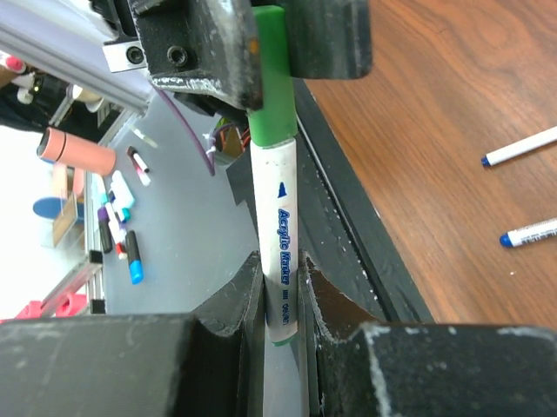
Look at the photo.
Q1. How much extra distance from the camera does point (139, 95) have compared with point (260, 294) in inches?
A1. 24 inches

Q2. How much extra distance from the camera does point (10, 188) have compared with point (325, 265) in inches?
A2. 75 inches

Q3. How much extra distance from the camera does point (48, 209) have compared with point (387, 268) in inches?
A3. 74 inches

